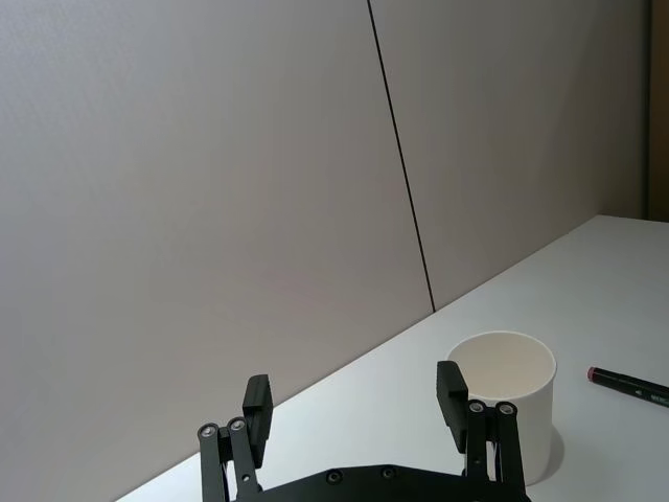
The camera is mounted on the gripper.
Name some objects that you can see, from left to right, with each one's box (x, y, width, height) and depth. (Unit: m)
white cup: [448, 332, 109, 153]; 0.357 m
black marker pen: [587, 367, 82, 41]; 0.380 m

